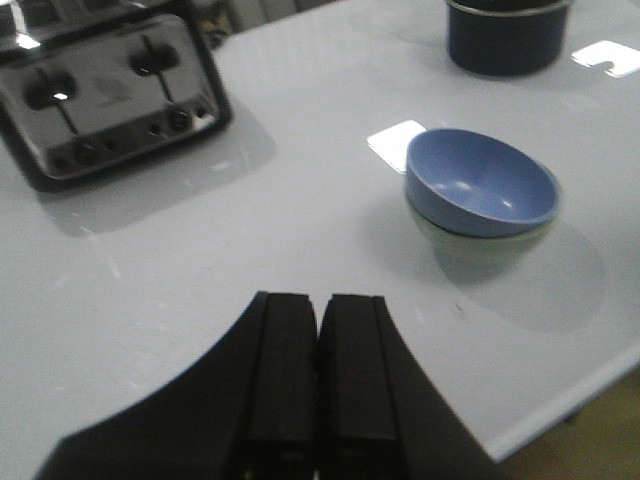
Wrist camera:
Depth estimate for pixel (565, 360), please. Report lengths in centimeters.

Roughly 37.1 cm from the viewpoint.

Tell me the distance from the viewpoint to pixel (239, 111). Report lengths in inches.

Looks like 28.1 in.

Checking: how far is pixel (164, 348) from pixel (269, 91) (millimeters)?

Approximately 449 mm.

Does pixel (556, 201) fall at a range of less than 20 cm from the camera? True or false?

false

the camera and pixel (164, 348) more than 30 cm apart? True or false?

true

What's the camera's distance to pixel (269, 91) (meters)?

It's roughly 0.750 m from the lens.

